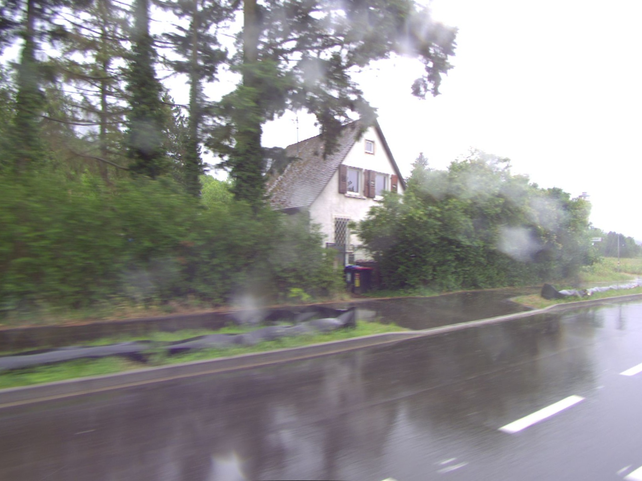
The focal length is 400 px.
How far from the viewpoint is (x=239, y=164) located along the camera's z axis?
40.5ft

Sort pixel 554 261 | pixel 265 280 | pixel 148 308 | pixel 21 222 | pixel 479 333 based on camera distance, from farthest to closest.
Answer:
pixel 554 261 → pixel 479 333 → pixel 265 280 → pixel 148 308 → pixel 21 222

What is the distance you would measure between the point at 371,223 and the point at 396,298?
2.93m

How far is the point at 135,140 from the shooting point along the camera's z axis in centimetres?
1352

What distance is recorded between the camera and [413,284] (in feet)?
46.6

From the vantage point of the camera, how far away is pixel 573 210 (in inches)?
729

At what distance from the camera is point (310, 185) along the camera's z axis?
2017 cm

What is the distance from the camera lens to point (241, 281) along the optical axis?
9766mm

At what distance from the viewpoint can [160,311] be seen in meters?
8.56

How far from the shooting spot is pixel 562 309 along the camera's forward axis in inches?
528

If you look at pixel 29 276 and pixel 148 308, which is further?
pixel 148 308

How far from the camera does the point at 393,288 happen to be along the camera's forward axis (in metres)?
14.2

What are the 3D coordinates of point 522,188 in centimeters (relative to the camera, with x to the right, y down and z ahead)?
(818, -201, 1647)

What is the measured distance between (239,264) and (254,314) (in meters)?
1.32

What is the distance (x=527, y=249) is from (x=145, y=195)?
55.1 feet

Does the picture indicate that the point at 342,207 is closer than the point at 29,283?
No

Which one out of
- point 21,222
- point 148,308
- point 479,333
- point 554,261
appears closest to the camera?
point 21,222

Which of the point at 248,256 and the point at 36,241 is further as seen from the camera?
the point at 248,256

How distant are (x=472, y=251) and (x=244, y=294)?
9.34 meters

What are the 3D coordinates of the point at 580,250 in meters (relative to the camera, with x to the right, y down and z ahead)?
(13.21, 0.49, 20.75)

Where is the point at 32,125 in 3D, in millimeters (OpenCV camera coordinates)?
(-7955, -3060, 10565)

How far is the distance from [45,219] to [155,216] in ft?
6.61

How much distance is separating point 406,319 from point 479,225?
4.30 metres
